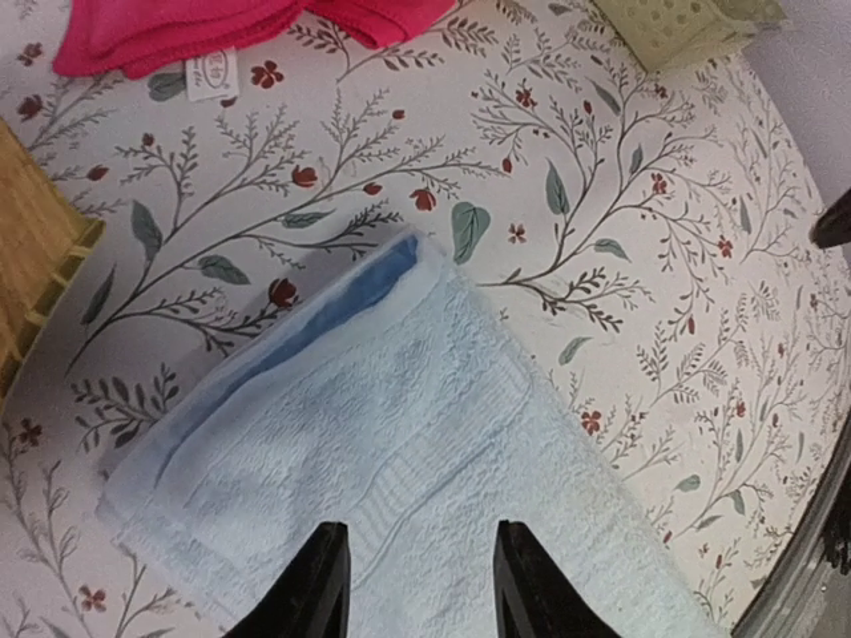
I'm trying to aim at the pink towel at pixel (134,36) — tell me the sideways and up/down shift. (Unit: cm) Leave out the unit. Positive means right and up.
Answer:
-13.8, +13.8
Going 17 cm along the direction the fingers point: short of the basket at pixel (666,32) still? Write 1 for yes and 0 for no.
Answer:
1
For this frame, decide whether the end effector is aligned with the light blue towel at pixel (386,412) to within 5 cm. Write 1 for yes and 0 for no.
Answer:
1
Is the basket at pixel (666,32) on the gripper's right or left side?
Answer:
right
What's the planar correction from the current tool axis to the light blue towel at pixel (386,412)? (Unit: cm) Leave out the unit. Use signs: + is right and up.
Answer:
-1.4, -2.2
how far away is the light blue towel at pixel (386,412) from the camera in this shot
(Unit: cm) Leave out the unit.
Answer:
17.3
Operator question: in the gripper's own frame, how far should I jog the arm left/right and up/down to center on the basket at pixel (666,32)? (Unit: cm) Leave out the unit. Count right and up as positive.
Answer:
+17.1, +16.0
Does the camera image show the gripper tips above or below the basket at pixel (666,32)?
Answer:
below
